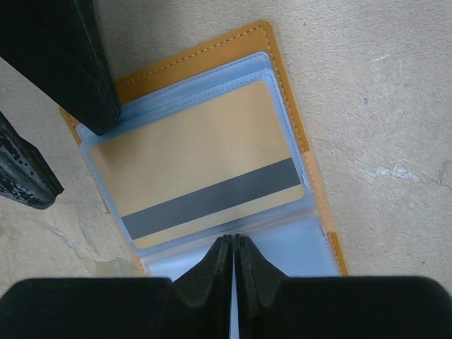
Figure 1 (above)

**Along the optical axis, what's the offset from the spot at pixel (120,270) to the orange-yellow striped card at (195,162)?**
-1.0 inches

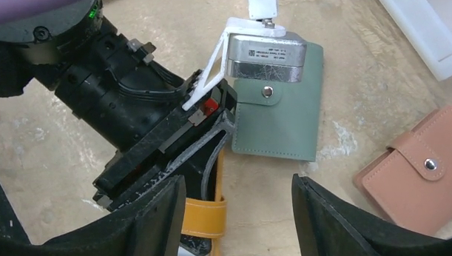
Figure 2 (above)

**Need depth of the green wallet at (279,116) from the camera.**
10.7 inches

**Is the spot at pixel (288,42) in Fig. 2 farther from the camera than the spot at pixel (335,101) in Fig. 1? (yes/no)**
Yes

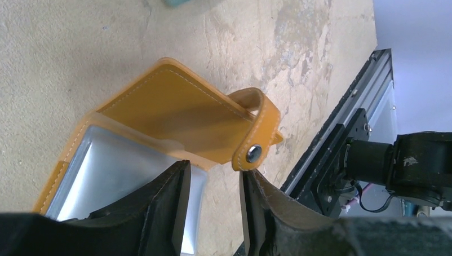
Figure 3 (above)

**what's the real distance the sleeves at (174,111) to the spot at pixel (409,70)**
23.6 inches

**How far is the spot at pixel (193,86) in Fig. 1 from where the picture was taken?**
5.3 inches

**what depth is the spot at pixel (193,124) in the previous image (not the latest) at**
7.5 inches

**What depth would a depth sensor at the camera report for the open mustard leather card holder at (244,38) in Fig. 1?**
5.1 inches

